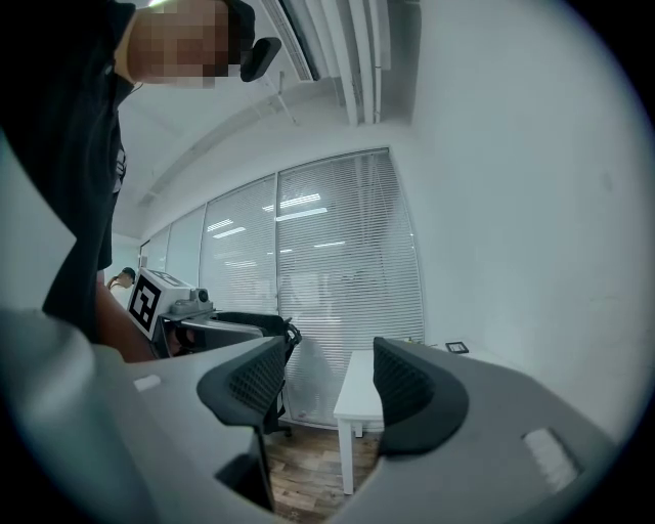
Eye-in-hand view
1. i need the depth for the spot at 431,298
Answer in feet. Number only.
3.1
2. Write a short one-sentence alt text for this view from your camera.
A fisheye view of a white room with a person in dark clothing at the left, a black-and-white marker, and a glass partition behind.
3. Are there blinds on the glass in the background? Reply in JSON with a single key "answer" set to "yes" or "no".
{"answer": "yes"}
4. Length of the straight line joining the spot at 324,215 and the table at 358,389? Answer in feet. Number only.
3.9
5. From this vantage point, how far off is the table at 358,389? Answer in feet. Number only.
1.9
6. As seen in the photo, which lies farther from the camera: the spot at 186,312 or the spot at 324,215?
spot at 324,215
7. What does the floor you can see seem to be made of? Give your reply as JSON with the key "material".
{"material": "wood or wood-look planks"}
